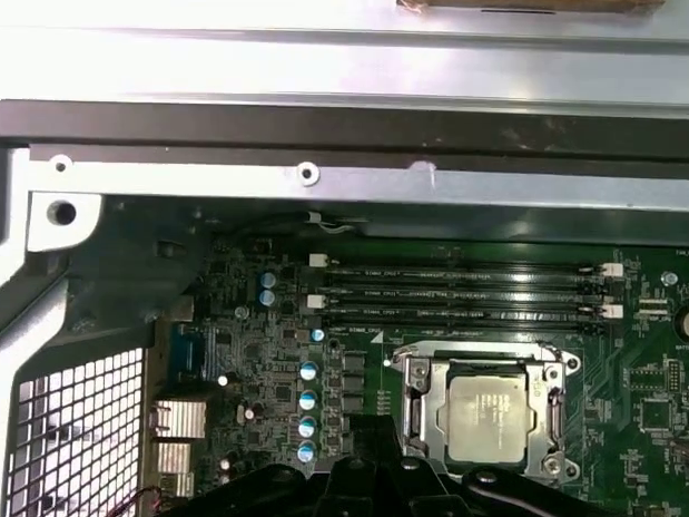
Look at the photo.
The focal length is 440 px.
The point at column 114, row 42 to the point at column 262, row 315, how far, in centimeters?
19.2 centimeters
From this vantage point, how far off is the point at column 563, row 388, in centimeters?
22.5 centimeters
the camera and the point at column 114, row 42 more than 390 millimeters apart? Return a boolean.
False
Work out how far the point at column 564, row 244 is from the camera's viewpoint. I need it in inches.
8.9 inches
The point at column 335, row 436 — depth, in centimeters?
22.9 centimeters
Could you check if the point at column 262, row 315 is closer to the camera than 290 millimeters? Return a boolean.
True
